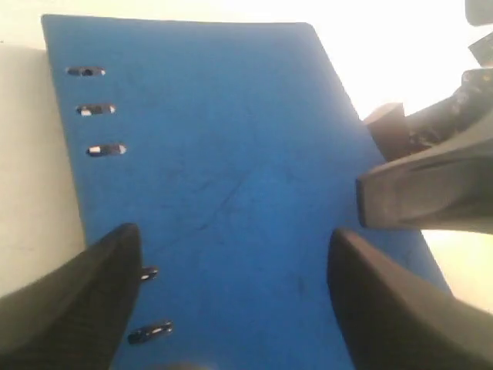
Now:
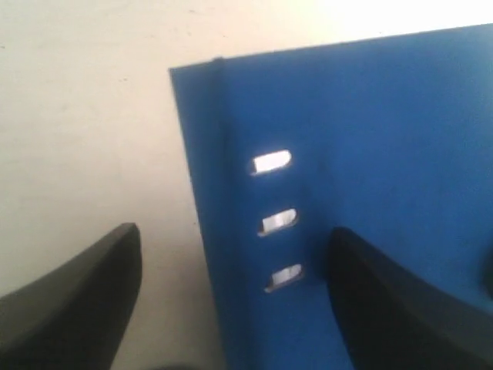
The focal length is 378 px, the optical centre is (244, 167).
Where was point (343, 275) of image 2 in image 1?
on the gripper
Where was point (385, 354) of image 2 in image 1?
on the gripper
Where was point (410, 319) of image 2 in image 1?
on the gripper
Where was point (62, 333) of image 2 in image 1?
on the gripper
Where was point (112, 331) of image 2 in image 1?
on the gripper
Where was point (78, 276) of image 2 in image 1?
on the gripper
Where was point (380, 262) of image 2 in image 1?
on the gripper
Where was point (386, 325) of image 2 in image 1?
on the gripper
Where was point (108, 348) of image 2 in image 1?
on the gripper
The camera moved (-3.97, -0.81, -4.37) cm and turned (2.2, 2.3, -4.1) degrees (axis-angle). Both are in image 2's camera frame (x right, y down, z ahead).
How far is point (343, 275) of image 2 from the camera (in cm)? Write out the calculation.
In image 1: it moves with the camera, so can't triangulate
Estimated depth ≈ 11.0 cm
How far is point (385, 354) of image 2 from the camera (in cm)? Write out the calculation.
In image 1: it moves with the camera, so can't triangulate
Estimated depth ≈ 8.3 cm
